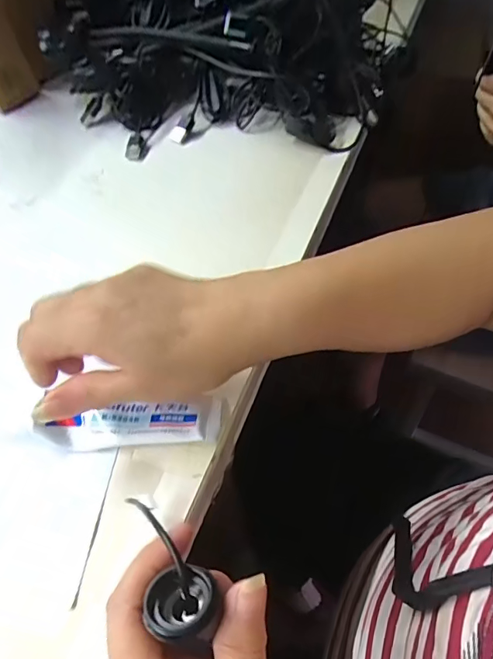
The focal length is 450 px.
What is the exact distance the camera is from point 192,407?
0.913ft

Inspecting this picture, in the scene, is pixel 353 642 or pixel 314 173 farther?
pixel 314 173

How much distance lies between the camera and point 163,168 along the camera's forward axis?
496 millimetres

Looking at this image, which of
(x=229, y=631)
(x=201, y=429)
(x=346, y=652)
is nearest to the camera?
(x=229, y=631)

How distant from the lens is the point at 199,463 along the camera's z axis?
0.872 ft

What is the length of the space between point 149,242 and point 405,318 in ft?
0.924

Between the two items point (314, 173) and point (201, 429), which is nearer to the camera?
point (201, 429)

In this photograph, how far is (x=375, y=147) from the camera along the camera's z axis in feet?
2.671

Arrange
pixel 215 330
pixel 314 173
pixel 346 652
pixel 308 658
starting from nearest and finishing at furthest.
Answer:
pixel 215 330
pixel 346 652
pixel 314 173
pixel 308 658

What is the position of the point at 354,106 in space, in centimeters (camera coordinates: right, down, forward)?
(11.4, -21.2, 50.6)

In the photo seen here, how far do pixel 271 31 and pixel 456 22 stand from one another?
0.489 metres

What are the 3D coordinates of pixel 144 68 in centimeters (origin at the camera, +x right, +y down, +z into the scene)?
(-9.0, -23.4, 51.1)

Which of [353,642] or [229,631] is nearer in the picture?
[229,631]

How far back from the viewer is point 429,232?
0.984 feet

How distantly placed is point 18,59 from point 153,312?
16.31 inches

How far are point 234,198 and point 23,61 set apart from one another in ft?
0.792

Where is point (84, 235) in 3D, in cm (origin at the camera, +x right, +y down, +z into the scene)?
(-14.1, -7.4, 45.7)

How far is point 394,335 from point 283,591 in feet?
2.127

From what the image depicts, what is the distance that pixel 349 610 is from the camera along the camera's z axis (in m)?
0.320

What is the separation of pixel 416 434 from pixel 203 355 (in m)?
0.738

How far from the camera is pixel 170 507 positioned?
0.826 feet

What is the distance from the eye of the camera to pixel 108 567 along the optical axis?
10.35 inches

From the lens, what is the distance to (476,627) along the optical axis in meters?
0.207
